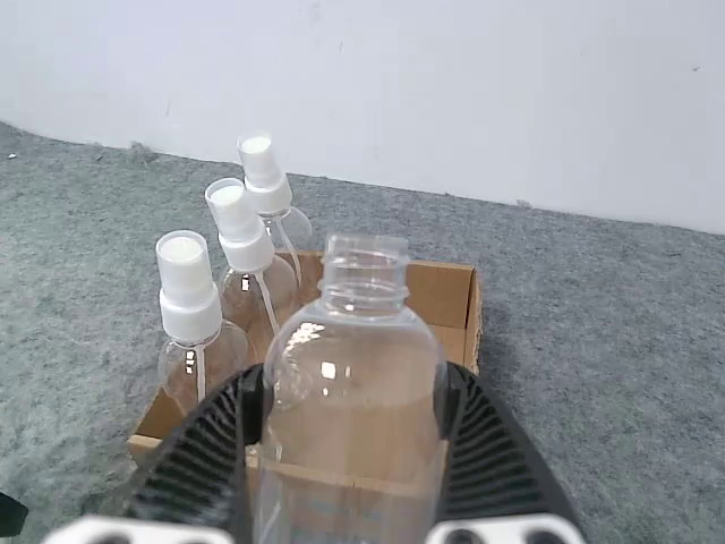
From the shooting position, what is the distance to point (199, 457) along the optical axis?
3.71 inches

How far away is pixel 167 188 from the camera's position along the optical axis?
514 mm

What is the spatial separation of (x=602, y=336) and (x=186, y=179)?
0.42 meters

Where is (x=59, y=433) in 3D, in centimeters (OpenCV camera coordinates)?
(-18.4, 9.4, 29.9)

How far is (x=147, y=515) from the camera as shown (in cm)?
7.9

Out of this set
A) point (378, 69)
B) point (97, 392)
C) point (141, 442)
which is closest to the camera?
point (141, 442)

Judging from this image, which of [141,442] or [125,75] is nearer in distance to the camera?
[141,442]

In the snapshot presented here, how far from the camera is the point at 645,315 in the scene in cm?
36.5

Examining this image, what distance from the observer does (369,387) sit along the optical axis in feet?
0.40

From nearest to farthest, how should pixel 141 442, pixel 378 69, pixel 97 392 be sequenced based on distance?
pixel 141 442, pixel 97 392, pixel 378 69

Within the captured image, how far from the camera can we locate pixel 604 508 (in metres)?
0.26

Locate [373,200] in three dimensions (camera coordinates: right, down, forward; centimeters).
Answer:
(-0.1, -7.0, 49.1)

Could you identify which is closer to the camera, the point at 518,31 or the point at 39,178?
the point at 518,31

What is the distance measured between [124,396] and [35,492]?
0.222 feet

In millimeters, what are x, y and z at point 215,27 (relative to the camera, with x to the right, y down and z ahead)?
(-143, -221, 463)

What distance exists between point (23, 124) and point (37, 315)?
361 mm

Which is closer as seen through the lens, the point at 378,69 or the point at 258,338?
the point at 258,338

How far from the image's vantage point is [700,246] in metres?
0.42

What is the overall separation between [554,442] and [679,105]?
0.28 meters

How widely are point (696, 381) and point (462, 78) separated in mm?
283

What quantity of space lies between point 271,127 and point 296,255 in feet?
0.86

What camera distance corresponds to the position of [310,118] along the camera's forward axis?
49.0 cm

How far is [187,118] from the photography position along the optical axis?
0.53 m
